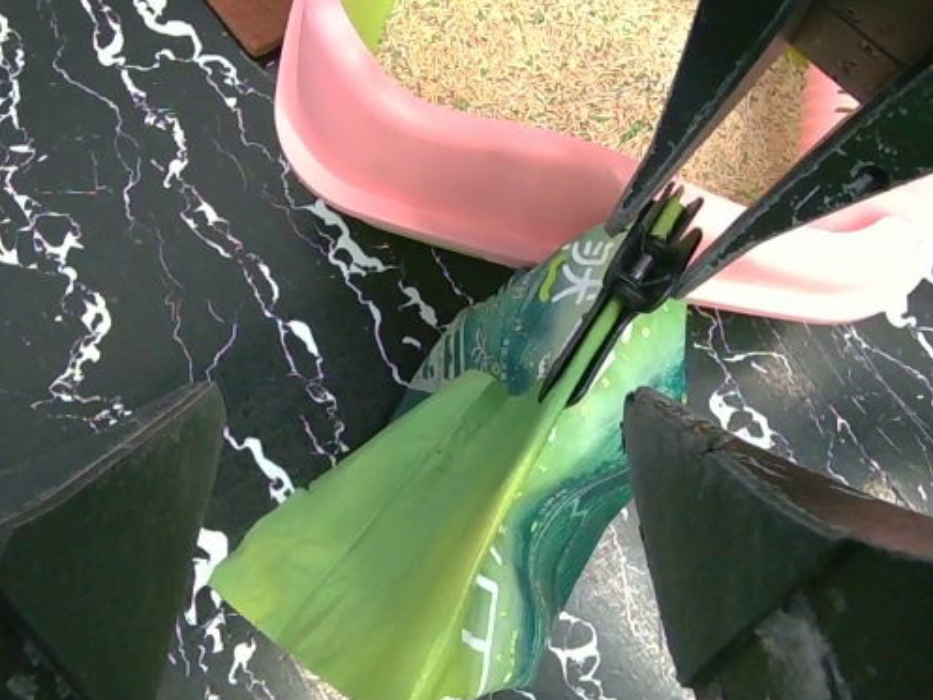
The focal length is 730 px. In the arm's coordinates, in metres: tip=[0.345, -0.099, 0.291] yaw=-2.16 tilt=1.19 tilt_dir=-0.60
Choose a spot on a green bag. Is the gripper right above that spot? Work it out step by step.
Green bag: at (413, 577)
Going straight down, the gripper lands at: (414, 466)
Error right in the picture ≈ 0.000 m
Error up in the picture ≈ -0.037 m
Picture right, in the arm's axes = (cos(yaw), sin(yaw)) = (cos(-2.16), sin(-2.16)) = (-0.556, -0.831)
Picture up, in the arm's axes = (-sin(yaw), cos(yaw)) = (0.831, -0.556)
Move = error right * picture right + error up * picture up = 0.000 * (-0.556, -0.831) + (-0.037) * (0.831, -0.556) = (-0.031, 0.021) m
New position = tip + move = (0.345, -0.099) + (-0.031, 0.021) = (0.314, -0.078) m
Distance to move = sqrt((-0.031)^2 + 0.021^2) = 0.037 m
Lined up (within 0.02 m)? 0.037 >= 0.02, so no
